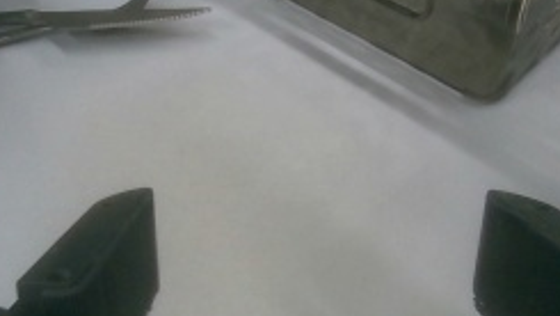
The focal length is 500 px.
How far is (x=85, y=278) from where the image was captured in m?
0.067

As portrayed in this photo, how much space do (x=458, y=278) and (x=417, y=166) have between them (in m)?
0.051

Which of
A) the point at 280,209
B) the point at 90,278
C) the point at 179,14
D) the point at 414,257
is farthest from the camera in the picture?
the point at 179,14

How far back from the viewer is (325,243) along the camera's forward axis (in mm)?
194

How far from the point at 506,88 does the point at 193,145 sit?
142 mm

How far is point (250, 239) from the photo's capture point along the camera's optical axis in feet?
0.661

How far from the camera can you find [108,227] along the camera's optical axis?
0.265ft

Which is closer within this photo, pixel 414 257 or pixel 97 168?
pixel 414 257

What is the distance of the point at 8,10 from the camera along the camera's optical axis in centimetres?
34.2

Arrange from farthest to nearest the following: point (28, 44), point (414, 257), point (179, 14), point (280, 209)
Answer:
1. point (28, 44)
2. point (179, 14)
3. point (280, 209)
4. point (414, 257)

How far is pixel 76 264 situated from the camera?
0.229ft

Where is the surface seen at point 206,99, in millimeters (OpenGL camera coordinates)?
(-37, 29, -254)

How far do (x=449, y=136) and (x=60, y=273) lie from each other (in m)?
0.180

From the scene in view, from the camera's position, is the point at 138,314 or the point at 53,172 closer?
the point at 138,314

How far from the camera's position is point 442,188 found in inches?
7.83

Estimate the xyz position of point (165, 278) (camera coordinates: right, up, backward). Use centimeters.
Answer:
(-4.6, -4.9, -19.7)

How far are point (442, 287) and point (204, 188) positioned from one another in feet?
0.351

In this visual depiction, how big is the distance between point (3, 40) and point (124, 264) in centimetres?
29.6

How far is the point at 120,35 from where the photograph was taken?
0.301 metres

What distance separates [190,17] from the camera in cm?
29.8

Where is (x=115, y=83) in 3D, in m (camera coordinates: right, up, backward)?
(-0.091, 0.041, -0.275)

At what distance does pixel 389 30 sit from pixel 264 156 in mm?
82

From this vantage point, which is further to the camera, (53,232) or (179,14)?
(179,14)
